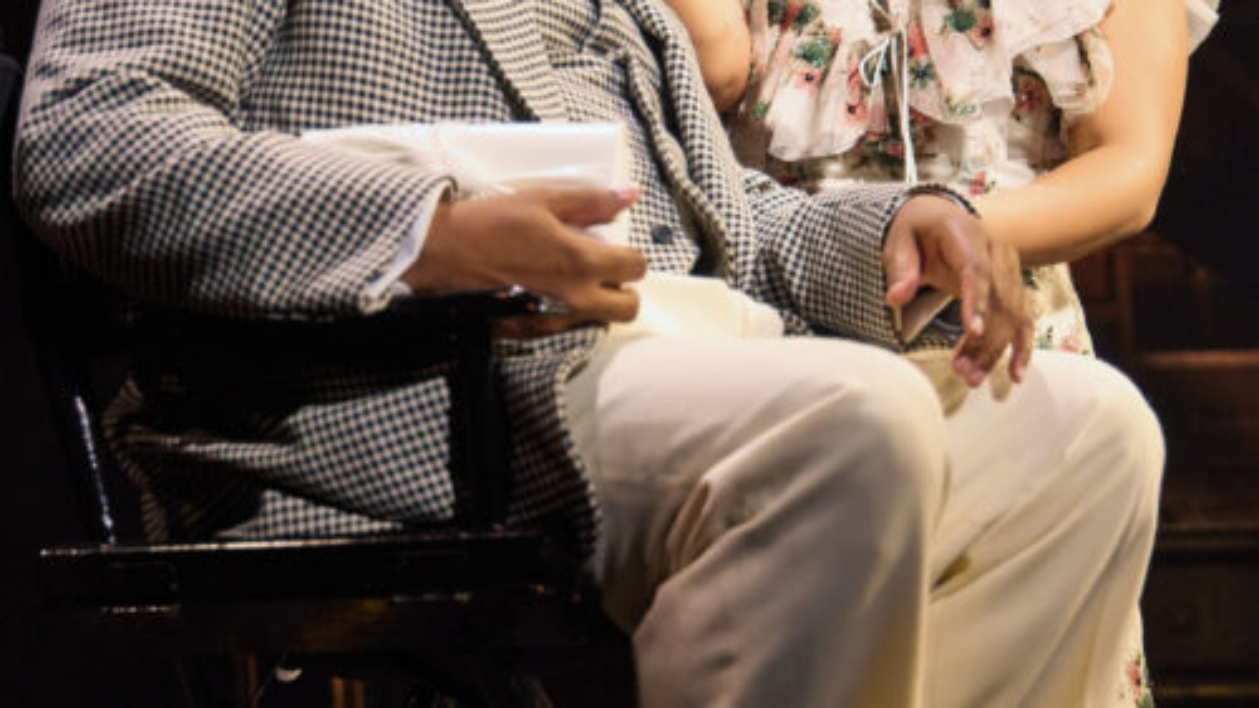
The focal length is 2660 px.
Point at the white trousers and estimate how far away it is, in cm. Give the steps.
Pixel: (864, 527)
Opposite edges: (598, 492), (1146, 558)
Size in the image = √((1146 - 598)² + (558 - 492)²) = 552 px
Actual size ≈ 35.0 cm
Depth = focal length · actual size / size in the image = 2660 · 35.0 / 552 = 168.7 cm
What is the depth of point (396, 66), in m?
1.839
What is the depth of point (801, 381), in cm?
164.0
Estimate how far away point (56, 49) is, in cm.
177.3
